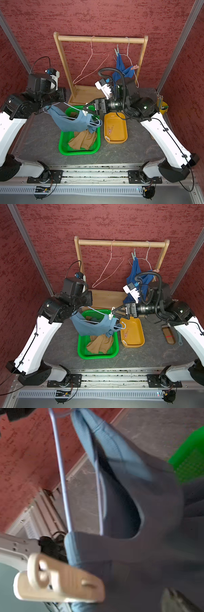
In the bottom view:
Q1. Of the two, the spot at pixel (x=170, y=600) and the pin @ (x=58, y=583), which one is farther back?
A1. pin @ (x=58, y=583)

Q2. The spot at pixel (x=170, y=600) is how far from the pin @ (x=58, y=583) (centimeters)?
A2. 5.7

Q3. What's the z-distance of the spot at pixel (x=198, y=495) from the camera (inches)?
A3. 18.2

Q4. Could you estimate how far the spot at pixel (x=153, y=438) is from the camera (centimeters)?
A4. 64.1

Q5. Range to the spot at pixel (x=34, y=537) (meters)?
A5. 0.762

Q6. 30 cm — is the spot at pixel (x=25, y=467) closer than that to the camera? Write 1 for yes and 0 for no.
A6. 0

